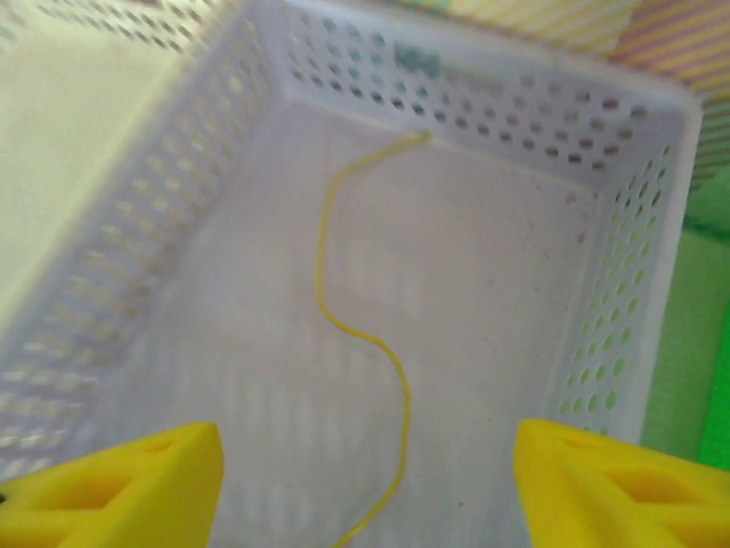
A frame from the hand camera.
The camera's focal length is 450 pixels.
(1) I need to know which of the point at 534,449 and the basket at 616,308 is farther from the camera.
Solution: the basket at 616,308
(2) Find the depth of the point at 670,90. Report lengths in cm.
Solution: 22.0 cm
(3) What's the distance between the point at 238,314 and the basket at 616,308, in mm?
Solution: 205 mm
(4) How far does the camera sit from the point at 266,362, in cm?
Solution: 26.1 cm
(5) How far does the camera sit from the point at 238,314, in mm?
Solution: 272 mm
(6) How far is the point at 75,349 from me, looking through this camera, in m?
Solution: 0.229 m
